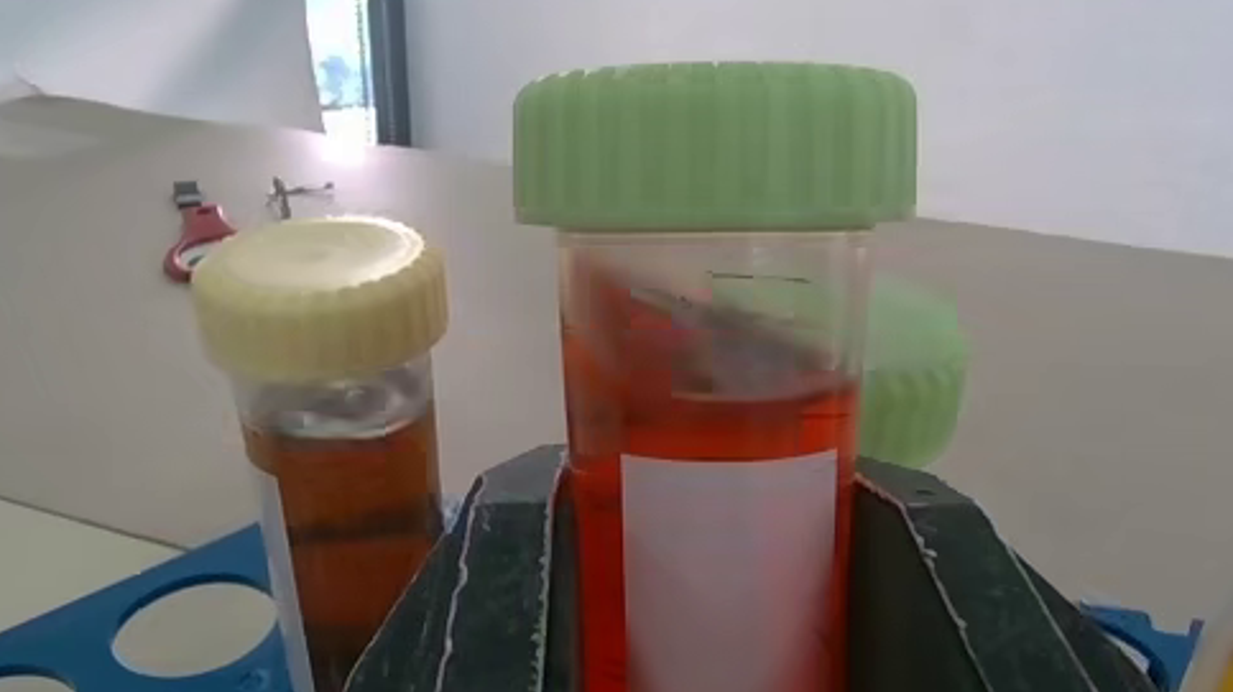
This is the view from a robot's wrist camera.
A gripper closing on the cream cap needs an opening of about 0.033 meters.
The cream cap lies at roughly 0.131 meters from the camera.
